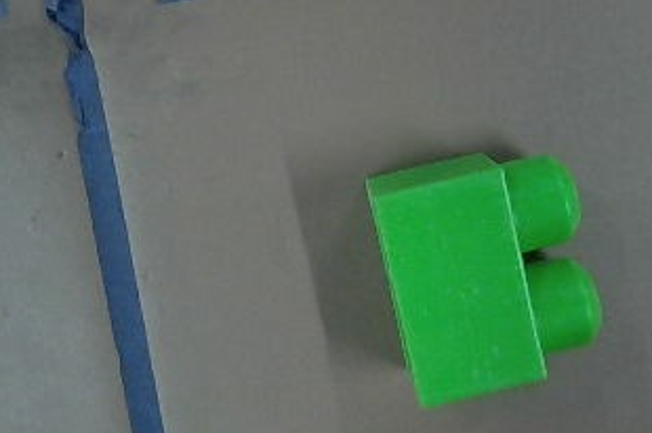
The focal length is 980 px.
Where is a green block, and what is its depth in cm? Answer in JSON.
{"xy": [484, 312], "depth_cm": 27.4}
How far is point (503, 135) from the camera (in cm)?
30.2
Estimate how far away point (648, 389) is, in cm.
31.2
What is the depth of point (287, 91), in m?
0.300
